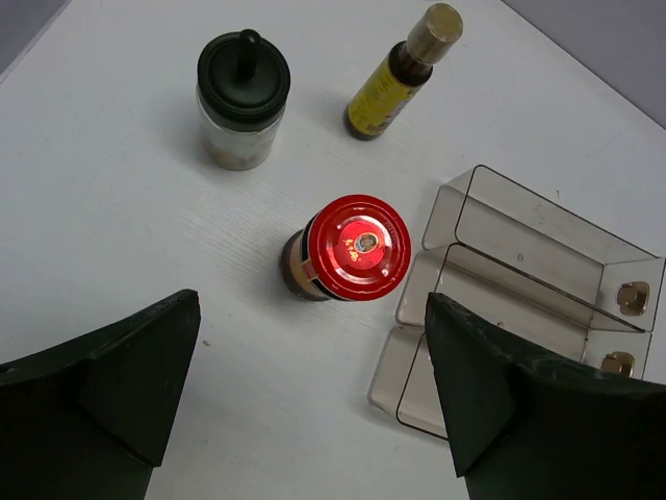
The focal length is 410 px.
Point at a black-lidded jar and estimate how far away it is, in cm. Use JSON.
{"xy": [241, 99], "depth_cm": 26.8}
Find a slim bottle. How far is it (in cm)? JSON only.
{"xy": [396, 78], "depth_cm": 30.5}
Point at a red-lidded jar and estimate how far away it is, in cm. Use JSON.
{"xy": [353, 248], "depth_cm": 24.6}
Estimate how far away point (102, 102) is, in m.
0.349
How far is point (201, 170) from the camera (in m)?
0.363
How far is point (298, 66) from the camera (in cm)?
39.8
